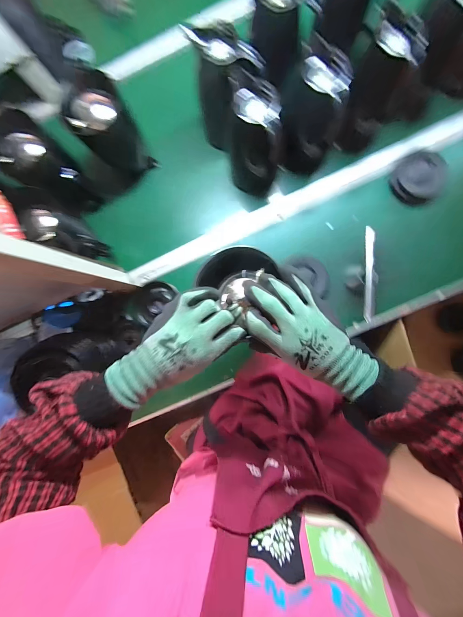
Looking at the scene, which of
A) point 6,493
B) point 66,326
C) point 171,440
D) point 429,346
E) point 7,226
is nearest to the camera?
point 6,493

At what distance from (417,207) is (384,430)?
0.551 meters

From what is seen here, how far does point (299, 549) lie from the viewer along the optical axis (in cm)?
21.9

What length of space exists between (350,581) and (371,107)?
0.785 m

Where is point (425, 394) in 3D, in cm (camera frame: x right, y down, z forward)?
(19.9, 8.8, 24.2)

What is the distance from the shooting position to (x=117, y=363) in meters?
0.279

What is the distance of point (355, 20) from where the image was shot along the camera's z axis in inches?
19.31

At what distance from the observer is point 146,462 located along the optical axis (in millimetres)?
1276

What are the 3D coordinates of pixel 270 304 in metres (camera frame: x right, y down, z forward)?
(0.045, -0.005, 0.276)

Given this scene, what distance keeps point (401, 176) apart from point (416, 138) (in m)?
0.113

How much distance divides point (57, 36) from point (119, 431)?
0.919 metres

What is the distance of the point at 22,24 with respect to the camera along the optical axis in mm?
538

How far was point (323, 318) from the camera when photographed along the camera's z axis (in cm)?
27.2

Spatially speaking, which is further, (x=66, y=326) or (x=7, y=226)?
(x=66, y=326)

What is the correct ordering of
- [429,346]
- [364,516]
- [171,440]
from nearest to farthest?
1. [364,516]
2. [171,440]
3. [429,346]

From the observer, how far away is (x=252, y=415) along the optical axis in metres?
0.487

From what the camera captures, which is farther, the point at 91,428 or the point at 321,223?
the point at 321,223

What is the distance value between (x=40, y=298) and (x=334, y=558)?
698 millimetres

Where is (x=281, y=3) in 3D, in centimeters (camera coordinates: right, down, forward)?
(9.3, -56.7, 44.1)

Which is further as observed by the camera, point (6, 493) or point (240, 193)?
point (240, 193)

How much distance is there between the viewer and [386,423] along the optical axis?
0.835 feet

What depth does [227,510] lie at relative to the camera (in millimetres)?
225

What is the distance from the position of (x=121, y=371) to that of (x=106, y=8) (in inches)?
36.99
